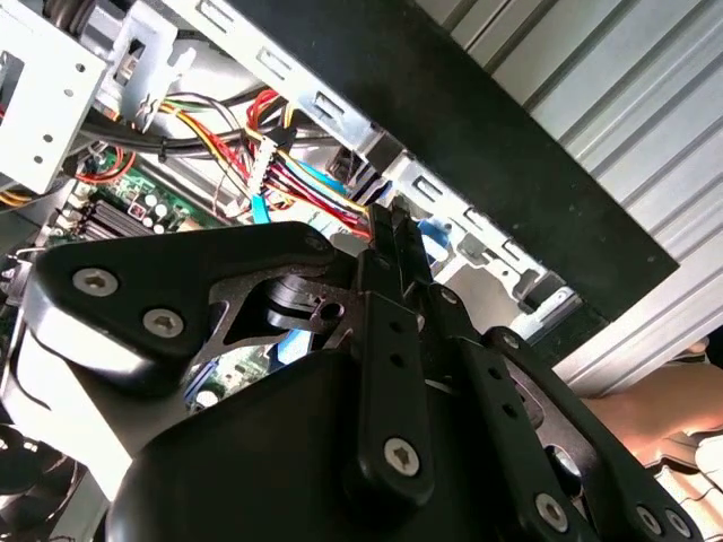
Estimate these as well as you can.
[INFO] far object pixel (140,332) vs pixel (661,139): pixel (661,139)
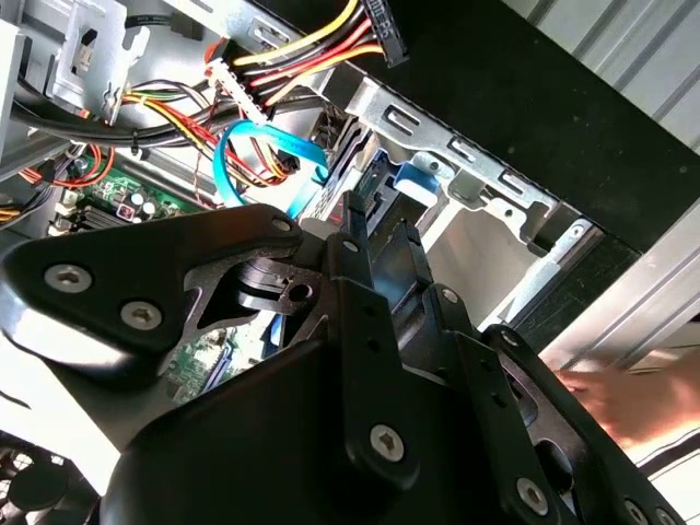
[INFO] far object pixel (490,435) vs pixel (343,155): pixel (343,155)
